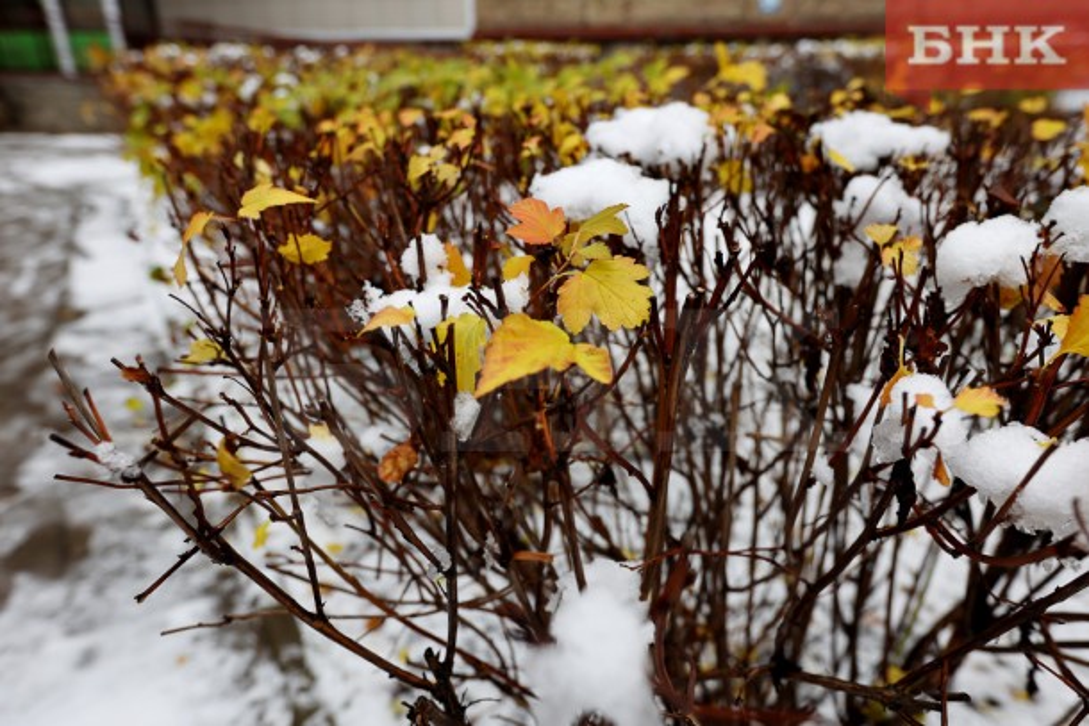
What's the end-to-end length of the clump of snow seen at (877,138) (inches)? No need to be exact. 4 inches
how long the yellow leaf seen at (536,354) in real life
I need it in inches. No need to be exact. 2 inches
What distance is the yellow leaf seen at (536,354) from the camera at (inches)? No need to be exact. 15 inches
